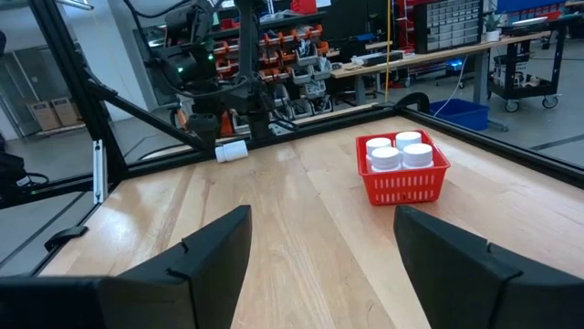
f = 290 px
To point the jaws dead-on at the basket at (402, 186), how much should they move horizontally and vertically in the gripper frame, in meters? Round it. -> right: 0.14 m / down: 0.11 m
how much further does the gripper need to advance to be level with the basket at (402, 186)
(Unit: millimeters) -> 263 mm
